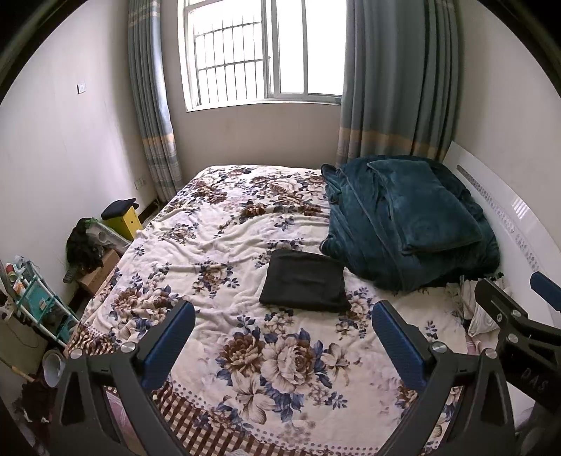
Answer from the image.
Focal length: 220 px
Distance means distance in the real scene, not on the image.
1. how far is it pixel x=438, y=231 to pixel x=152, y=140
It comes to 225.0 centimeters.
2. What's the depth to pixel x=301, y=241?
Around 96.6 centimeters.
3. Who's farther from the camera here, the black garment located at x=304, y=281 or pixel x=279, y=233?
Farther: pixel x=279, y=233
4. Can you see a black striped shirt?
no
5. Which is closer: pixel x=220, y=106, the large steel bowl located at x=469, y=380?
I can't answer that: there isn't a large steel bowl in the photo.
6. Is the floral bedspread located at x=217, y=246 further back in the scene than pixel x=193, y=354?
yes
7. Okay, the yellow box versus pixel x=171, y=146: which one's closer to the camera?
The nearer one is the yellow box.
